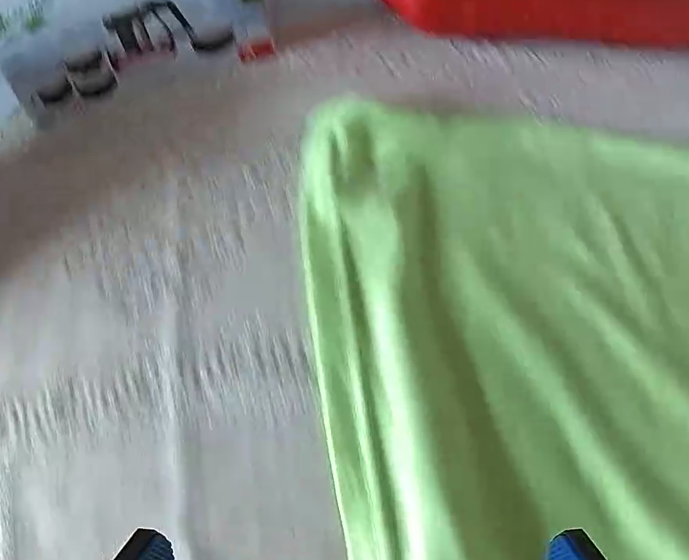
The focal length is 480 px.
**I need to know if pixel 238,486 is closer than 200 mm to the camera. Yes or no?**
Yes

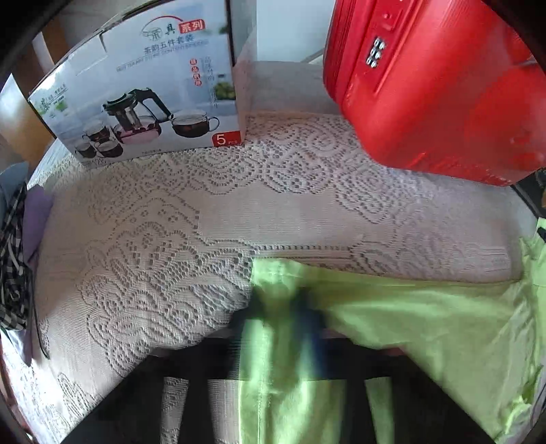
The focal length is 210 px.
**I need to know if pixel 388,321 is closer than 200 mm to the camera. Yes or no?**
Yes

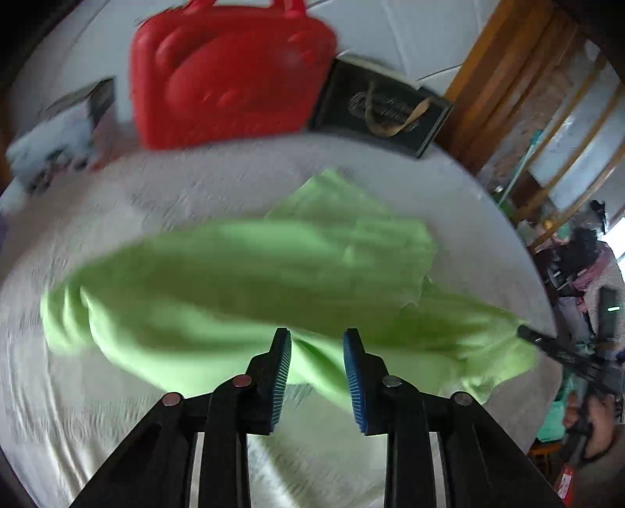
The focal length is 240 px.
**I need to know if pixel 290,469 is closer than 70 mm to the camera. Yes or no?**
No

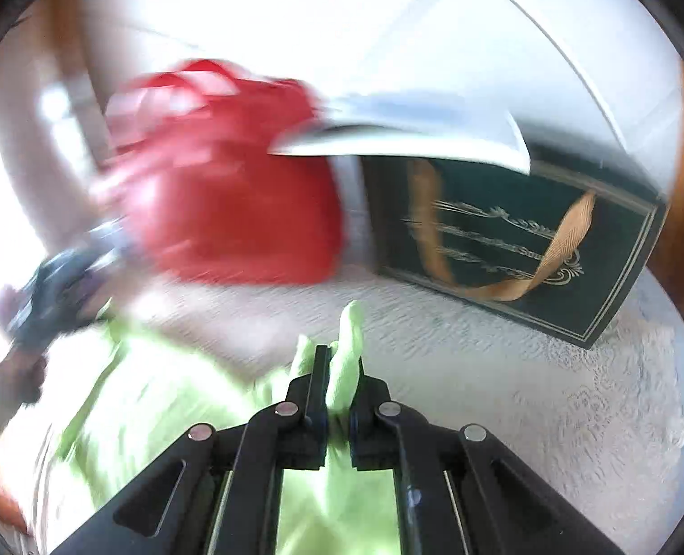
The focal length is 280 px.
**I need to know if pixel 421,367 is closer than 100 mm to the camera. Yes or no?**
No

